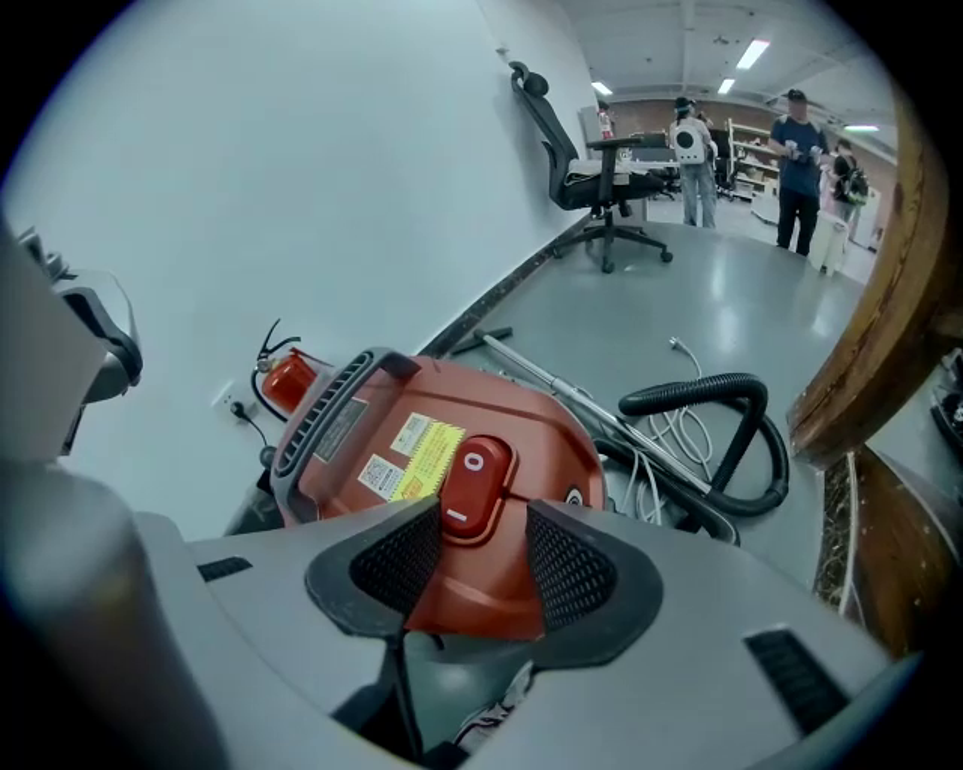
Width across the red power switch, please. Tell me briefly.
=> About 3.4 centimetres.
what is distance of the red power switch to the camera
Tell me briefly.
=> About 12.3 centimetres.
Can you estimate how long the red power switch is? Tell me briefly.
=> I'd put the red power switch at 5.9 centimetres.
Please report the distance between the lens and the vacuum cleaner. Tell me briefly.
=> It's roughly 15.1 centimetres from the lens.
